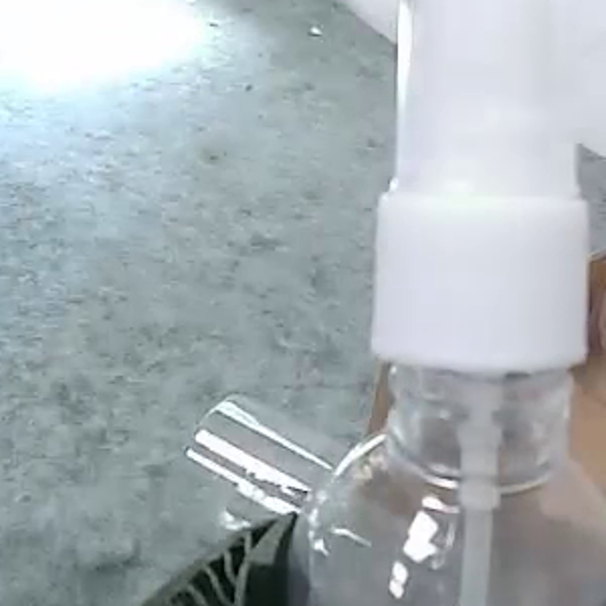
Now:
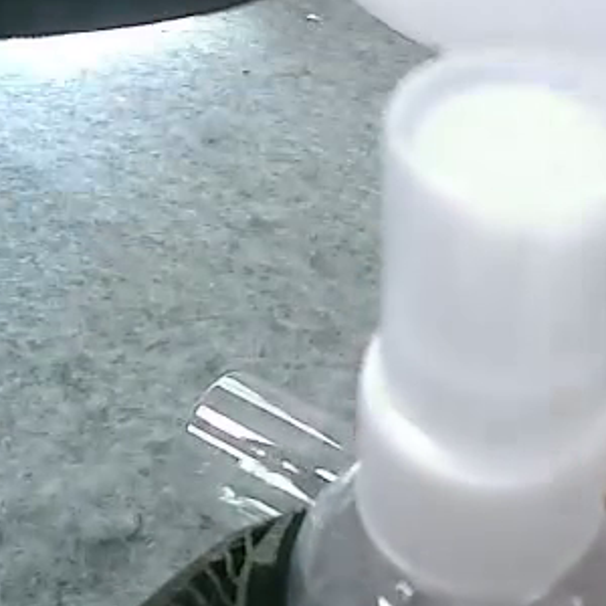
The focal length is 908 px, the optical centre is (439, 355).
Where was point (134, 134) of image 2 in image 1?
[136, 150]
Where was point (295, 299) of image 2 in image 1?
[296, 319]
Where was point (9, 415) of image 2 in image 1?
[7, 436]
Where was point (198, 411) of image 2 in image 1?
[198, 435]
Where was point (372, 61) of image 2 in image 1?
[374, 77]
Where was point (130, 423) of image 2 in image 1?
[128, 445]
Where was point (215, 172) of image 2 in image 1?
[216, 189]
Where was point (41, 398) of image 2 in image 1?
[39, 420]
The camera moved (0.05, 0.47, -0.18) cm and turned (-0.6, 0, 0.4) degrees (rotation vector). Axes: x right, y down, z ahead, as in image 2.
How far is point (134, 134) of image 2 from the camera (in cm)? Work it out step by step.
Match in image 1: (136, 150)
Lens distortion: small
Without the rotation = (136, 150) rotated by (0.6, 0, -0.4) degrees = (134, 142)
Shift in y = 142 - 134 = 8 px, too small to triangulate
Estimated depth ≈ 44.7 cm
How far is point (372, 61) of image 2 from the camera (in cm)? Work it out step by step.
Match in image 1: (374, 77)
Lens distortion: small
Without the rotation = (374, 77) rotated by (0.6, 0, -0.4) degrees = (372, 67)
Shift in y = 67 - 61 = 6 px, too small to triangulate
Estimated depth ≈ 58.0 cm
